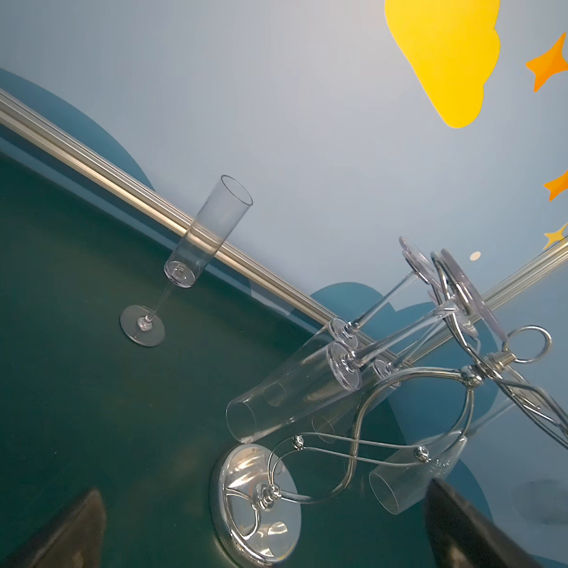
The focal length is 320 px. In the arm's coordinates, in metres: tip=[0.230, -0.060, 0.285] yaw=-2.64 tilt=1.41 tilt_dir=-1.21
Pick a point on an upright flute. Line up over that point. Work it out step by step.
Upright flute: at (203, 246)
Where the gripper would land: below the image
Gap right in the image ≈ 0.001 m
Gap up in the image ≈ 0.305 m
Image right, in the arm's axes = (cos(yaw), sin(yaw)) = (cos(-2.64), sin(-2.64)) = (-0.877, -0.481)
Image up, in the arm's axes = (-sin(yaw), cos(yaw)) = (0.481, -0.877)
Move = gap right · image right + gap up · image up = 0.001 · (-0.877, -0.481) + 0.305 · (0.481, -0.877) = (0.146, -0.268) m
New position = tip + move = (0.230, -0.060) + (0.146, -0.268) = (0.376, -0.328) m
Length of the move = √(0.146² + (-0.268)²) = 0.305 m
Lined up before the move (within 0.02 m)? 0.305 ≥ 0.02, so no
